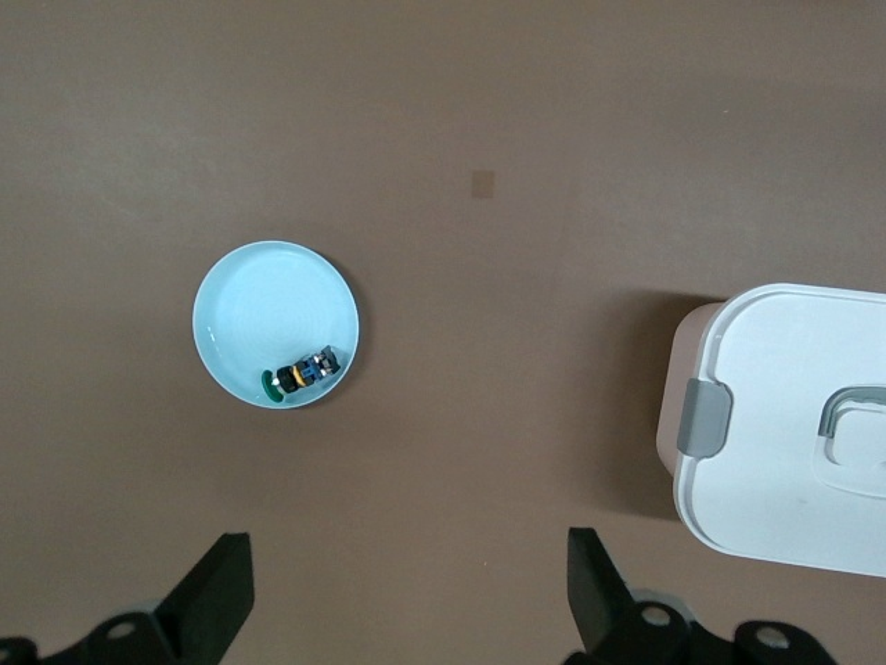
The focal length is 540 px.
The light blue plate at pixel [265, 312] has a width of 18.6 centimeters.
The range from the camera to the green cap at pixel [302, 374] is 57.2 centimeters.
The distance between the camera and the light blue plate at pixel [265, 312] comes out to 60.1 centimeters.
